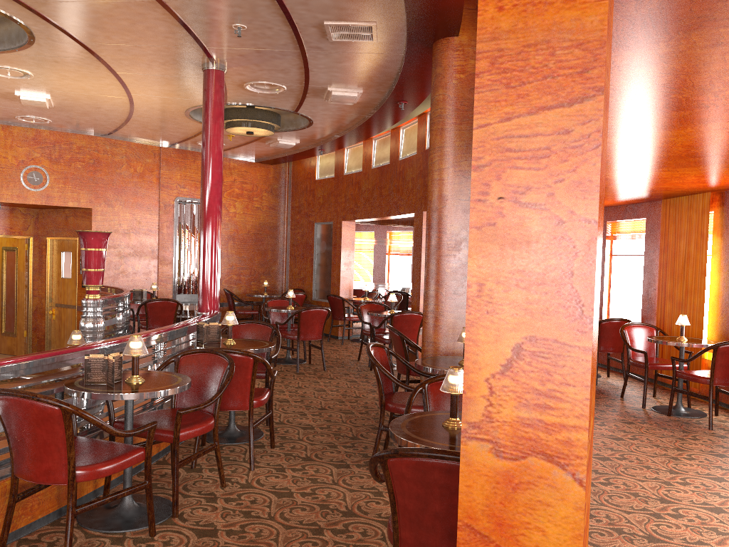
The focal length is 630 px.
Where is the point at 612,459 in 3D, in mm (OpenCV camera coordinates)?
(1832, 1305, 4662)

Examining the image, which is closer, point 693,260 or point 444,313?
point 444,313

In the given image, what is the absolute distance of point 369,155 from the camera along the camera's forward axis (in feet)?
33.0

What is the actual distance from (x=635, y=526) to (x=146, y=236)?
28.9 ft

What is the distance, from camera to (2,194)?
356 inches

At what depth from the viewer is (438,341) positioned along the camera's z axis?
4.99m

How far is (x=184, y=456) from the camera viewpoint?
14.4ft

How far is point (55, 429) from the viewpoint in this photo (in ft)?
8.82

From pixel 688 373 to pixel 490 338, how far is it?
532 centimetres

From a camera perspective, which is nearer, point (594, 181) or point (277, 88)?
point (594, 181)

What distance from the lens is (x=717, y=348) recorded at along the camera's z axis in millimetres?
5546

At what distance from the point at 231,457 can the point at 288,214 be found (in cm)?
842

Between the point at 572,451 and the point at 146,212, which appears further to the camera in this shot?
the point at 146,212

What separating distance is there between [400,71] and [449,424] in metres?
4.11

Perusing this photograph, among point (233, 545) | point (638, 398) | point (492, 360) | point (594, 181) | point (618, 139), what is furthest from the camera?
point (638, 398)

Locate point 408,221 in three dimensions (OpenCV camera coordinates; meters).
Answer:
(0.83, -1.13, 11.81)

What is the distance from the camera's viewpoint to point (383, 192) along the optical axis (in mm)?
9580

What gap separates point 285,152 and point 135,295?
367 centimetres

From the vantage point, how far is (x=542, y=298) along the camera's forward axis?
52.3 inches

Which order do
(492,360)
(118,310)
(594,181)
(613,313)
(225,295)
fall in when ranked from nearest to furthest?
(594,181), (492,360), (118,310), (613,313), (225,295)

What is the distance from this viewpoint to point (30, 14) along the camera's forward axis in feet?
15.9

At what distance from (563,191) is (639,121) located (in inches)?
105

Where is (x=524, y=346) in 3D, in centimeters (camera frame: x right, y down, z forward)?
(34, 14, 135)
